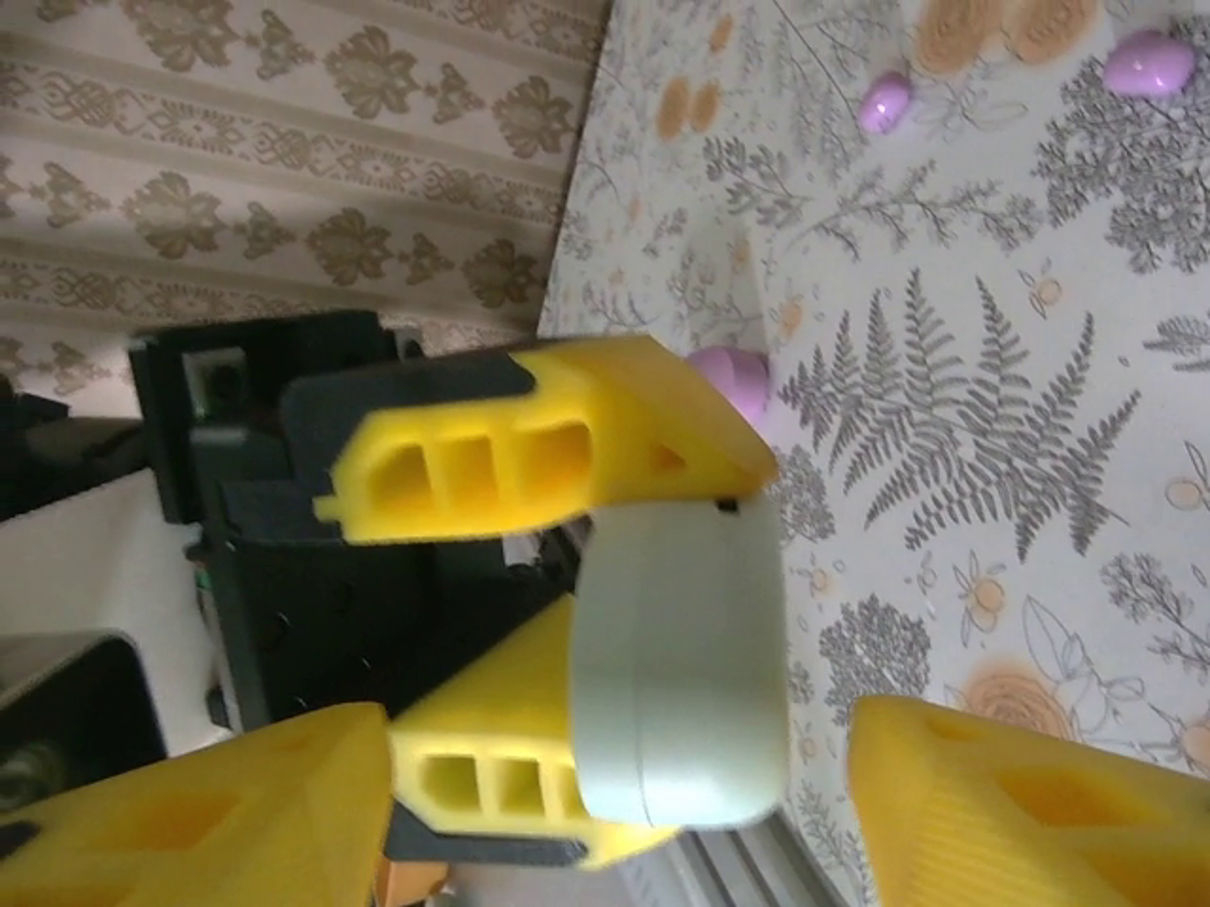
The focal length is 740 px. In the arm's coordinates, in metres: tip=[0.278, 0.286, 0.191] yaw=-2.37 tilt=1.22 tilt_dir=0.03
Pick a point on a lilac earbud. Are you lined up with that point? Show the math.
Lilac earbud: at (883, 104)
Where the gripper would land, going straight down: (619, 734)
Offset right in the picture ≈ -0.081 m (measured in the arm's xy plane; from this camera angle, the point appears right of the landing spot)
Offset up in the picture ≈ 0.212 m
Picture right, in the arm's axes = (cos(yaw), sin(yaw)) = (cos(-2.37), sin(-2.37)) = (-0.717, -0.697)
Picture up, in the arm's axes = (-sin(yaw), cos(yaw)) = (0.697, -0.717)
Move = offset right × picture right + offset up × picture up = -0.081 × (-0.717, -0.697) + 0.212 × (0.697, -0.717) = (0.206, -0.096) m
New position = tip + move = (0.278, 0.286) + (0.206, -0.096) = (0.484, 0.190) m
Length of the move = √(0.206² + (-0.096)²) = 0.227 m
Lined up (within 0.02 m)? 0.227 ≥ 0.02, so no
